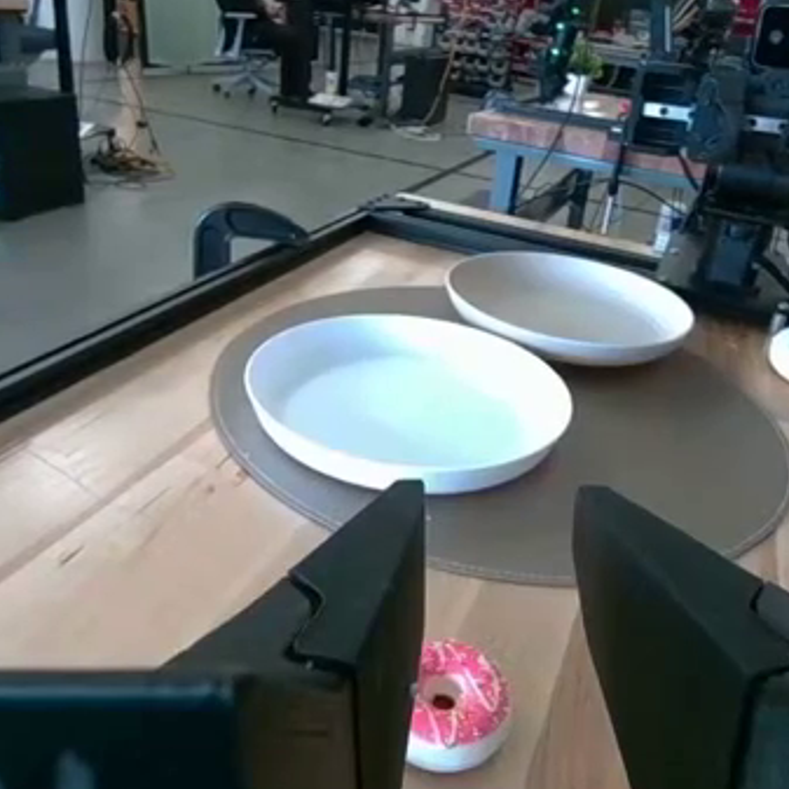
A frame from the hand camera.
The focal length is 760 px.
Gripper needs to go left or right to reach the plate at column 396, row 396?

left

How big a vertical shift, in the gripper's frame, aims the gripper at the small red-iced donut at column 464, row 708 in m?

down by 0.15 m

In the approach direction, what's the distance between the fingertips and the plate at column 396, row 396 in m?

approximately 0.37 m

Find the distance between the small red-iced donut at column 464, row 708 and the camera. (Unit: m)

approximately 0.28 m

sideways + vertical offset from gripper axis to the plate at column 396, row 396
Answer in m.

left by 0.04 m / down by 0.12 m

